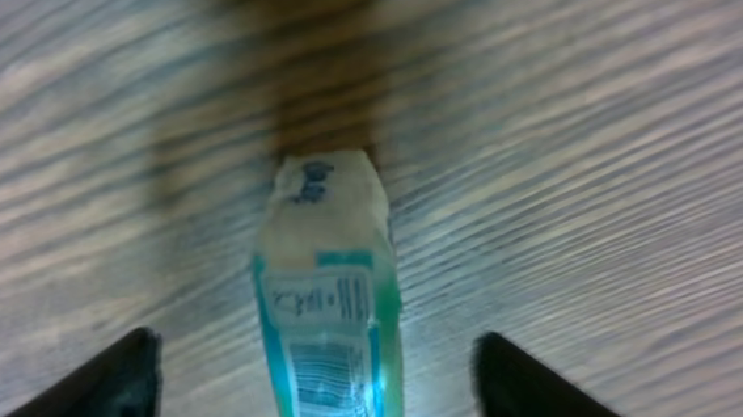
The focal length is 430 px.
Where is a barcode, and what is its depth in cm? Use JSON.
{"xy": [332, 387], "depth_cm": 7.8}
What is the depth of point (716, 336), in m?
0.152
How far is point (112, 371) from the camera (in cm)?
7.4
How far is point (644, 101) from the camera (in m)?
0.115
